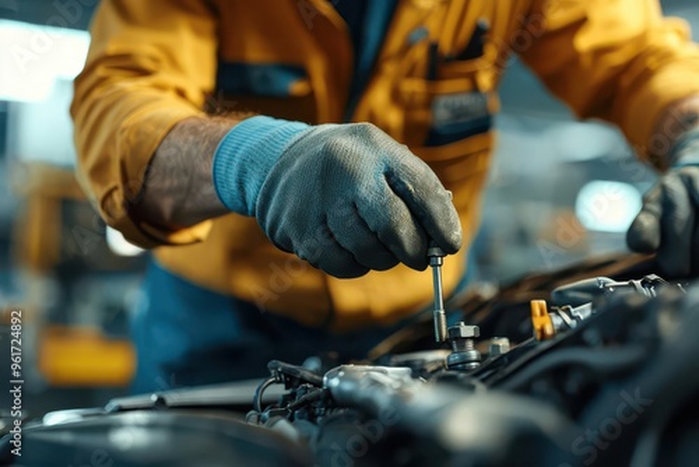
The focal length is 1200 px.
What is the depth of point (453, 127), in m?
1.215
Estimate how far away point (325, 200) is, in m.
0.861
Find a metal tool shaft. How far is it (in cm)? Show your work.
Pixel: (438, 291)
Opposite edges: (434, 243), (441, 341)
Size in pixels = sqrt((441 - 434)**2 + (341 - 243)**2) = 98 px
Actual size ~ 6.9 cm
Distance = focal length * actual size / size in pixels = 1200 * 6.9 / 98 = 84.5 cm
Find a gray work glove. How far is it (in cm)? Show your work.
Pixel: (337, 193)
Opposite edges: (217, 154), (460, 235)
Size in pixels = sqrt((460 - 217)**2 + (235 - 154)**2) = 256 px
Actual size ~ 18.3 cm
Distance = focal length * actual size / size in pixels = 1200 * 18.3 / 256 = 85.8 cm
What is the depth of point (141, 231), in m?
1.037
